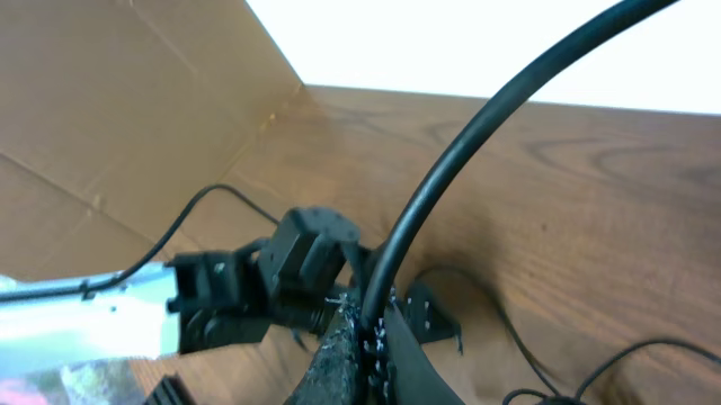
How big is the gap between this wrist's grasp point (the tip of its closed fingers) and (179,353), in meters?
0.25

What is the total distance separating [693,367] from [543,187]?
10.32 inches

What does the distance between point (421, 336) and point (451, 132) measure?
0.43 metres

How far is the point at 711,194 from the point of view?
1.409 feet

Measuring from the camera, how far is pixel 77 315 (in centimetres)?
25.0

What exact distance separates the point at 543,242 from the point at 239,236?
0.59 meters

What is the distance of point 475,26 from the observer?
58.2 centimetres

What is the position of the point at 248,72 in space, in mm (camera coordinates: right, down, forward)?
(-285, -337, 956)

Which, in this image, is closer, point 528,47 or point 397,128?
point 528,47

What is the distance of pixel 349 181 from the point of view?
734 millimetres

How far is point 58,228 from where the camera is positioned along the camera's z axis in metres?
0.77

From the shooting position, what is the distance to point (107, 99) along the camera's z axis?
76.3 cm

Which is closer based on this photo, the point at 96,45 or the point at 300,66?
the point at 96,45

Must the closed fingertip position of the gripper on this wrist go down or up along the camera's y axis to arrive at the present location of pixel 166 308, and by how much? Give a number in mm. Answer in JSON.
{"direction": "down", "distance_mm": 48}

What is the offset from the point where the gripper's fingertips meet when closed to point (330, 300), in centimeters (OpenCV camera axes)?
(-2.5, 6.0, 25.3)

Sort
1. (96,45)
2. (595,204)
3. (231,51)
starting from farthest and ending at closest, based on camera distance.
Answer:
(231,51), (96,45), (595,204)

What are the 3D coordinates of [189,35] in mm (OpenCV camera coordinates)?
(-386, -383, 838)

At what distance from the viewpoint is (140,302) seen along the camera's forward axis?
0.894 ft

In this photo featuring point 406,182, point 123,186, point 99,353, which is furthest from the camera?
point 123,186

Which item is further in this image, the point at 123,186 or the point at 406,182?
the point at 123,186

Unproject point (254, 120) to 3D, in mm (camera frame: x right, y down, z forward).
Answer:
(-284, -221, 1006)

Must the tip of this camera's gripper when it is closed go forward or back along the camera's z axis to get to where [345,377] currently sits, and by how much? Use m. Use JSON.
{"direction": "back", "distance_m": 0.032}

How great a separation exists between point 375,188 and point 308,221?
374 millimetres

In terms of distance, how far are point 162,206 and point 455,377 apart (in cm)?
78.0

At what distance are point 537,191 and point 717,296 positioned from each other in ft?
0.73

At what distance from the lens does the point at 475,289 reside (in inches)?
19.31

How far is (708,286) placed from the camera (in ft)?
1.25
